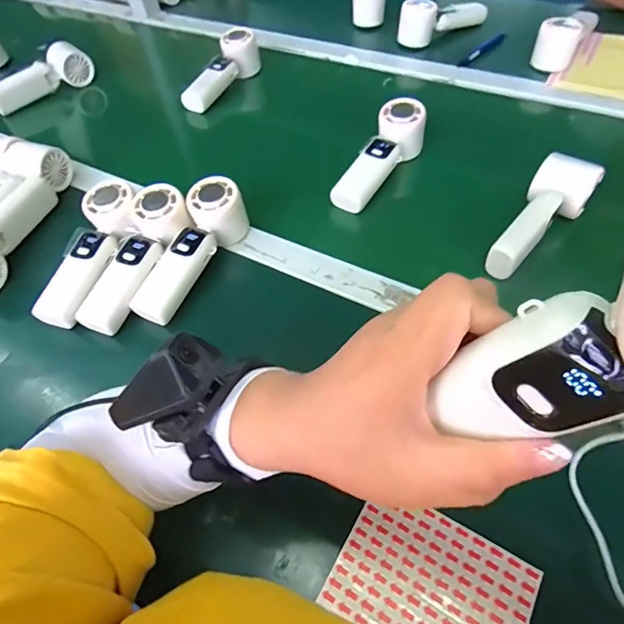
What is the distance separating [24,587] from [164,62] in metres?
1.099

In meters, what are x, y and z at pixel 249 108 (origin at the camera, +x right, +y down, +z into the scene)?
(-0.103, -0.338, 0.732)

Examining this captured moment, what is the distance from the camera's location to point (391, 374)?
16.2cm

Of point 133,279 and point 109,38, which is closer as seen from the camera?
point 133,279

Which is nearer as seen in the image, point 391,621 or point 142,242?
point 391,621

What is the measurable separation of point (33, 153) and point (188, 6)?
625mm

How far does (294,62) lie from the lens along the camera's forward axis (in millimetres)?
733

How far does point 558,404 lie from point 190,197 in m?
0.412

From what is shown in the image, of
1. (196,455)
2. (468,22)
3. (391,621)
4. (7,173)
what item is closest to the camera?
(196,455)

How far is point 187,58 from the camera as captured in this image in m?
1.023

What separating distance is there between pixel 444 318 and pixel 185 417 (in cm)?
13.1

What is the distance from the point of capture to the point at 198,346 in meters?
0.211

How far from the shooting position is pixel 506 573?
0.963ft

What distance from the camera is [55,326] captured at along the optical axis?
1.479 ft

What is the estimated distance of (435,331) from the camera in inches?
6.17

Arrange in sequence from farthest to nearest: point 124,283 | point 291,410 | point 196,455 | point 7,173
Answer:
point 7,173
point 124,283
point 196,455
point 291,410

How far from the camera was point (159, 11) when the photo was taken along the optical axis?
897 mm

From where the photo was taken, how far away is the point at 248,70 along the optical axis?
71.6 cm

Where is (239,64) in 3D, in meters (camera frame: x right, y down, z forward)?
(-0.115, -0.393, 0.700)

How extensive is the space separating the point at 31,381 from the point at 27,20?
1.146 metres

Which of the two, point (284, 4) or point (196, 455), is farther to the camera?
point (284, 4)

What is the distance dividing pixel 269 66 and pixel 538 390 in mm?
751

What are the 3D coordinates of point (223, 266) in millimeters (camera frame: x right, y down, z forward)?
(-100, -52, 499)
